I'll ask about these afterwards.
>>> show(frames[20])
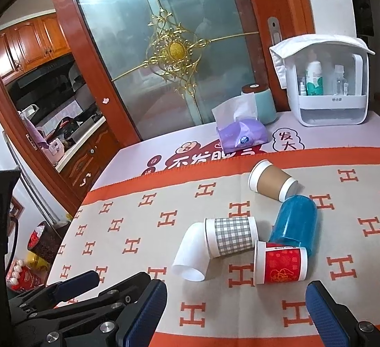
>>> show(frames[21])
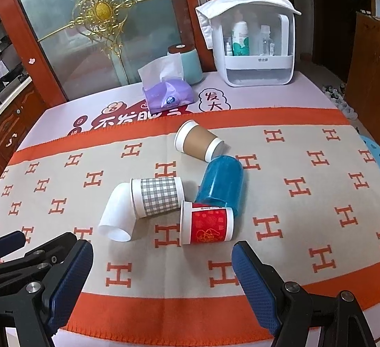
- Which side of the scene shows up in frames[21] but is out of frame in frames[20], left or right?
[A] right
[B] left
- [A] right
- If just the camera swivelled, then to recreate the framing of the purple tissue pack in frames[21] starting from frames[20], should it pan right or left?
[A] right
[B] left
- [A] right
